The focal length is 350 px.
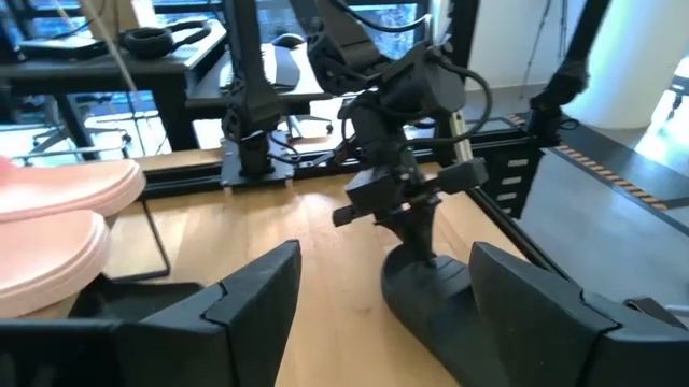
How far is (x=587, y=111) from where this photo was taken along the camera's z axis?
274.4cm

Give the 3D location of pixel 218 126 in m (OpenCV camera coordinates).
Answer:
(-0.330, -0.179, 0.885)

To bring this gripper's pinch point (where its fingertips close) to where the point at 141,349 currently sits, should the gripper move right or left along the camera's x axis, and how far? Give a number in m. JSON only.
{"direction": "left", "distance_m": 0.033}

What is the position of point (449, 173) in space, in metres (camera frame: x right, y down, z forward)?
(0.107, -0.024, 0.363)

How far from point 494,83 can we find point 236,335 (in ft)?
12.344

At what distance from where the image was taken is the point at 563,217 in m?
1.786

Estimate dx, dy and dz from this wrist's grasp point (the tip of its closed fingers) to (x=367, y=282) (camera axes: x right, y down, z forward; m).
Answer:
(0.016, 0.091, 0.338)

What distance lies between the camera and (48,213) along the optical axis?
0.280m

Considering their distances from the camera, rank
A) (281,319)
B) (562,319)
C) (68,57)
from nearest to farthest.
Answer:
(562,319)
(281,319)
(68,57)

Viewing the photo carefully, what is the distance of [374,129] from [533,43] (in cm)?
350.2

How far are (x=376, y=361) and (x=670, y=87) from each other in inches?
141.55

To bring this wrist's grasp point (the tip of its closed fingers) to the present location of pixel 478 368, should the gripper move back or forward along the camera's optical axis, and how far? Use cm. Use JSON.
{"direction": "forward", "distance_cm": 21.9}

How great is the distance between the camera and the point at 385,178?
0.347 meters

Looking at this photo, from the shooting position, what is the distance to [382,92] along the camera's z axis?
1.245 ft

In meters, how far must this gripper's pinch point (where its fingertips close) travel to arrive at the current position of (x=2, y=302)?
0.254

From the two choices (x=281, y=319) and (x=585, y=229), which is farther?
(x=585, y=229)

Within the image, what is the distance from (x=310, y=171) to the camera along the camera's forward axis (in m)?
0.650

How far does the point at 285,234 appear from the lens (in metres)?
0.526

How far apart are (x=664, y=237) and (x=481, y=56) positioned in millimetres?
2158

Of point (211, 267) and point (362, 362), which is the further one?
point (211, 267)

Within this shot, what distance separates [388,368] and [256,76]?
17.61 inches

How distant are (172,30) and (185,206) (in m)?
0.570

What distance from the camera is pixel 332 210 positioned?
57.6cm

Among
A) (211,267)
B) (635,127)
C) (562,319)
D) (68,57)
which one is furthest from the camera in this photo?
(635,127)

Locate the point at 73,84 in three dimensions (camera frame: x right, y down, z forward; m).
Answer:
(-0.629, -0.258, 0.791)

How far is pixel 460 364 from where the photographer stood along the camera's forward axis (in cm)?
33.3

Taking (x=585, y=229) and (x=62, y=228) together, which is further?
(x=585, y=229)
